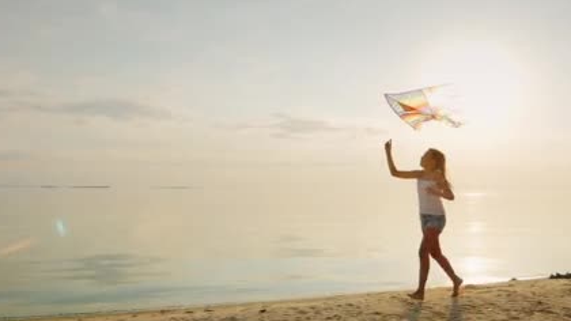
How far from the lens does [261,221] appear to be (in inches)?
2537

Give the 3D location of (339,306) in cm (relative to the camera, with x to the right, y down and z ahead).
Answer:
(110, 301, 1032)

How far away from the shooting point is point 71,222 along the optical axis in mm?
57336

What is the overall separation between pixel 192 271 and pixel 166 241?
47.8ft

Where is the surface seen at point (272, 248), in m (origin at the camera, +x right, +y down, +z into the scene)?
(-0.94, 6.31, 35.90)

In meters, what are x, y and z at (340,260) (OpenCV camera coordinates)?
(3.24, 5.92, 29.68)

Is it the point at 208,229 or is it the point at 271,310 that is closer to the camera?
the point at 271,310

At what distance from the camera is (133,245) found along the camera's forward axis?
35.7m

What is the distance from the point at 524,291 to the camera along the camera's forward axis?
11780mm

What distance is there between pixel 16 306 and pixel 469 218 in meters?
70.8

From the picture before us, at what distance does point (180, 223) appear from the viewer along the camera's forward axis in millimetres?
57256

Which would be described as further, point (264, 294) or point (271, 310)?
point (264, 294)

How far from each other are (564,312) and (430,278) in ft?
48.4

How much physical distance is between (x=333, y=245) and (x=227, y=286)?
17381 millimetres

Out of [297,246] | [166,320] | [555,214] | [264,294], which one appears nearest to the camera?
[166,320]

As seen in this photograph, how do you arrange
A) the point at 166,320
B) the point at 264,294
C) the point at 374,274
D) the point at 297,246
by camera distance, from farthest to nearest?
the point at 297,246
the point at 374,274
the point at 264,294
the point at 166,320

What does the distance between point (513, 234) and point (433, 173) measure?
140 ft

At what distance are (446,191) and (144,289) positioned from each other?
14.2m

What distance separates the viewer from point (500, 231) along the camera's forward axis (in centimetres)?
5137

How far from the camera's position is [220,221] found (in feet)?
208

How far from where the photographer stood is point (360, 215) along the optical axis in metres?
77.5

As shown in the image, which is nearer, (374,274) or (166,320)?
(166,320)

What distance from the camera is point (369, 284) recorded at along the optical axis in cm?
2190
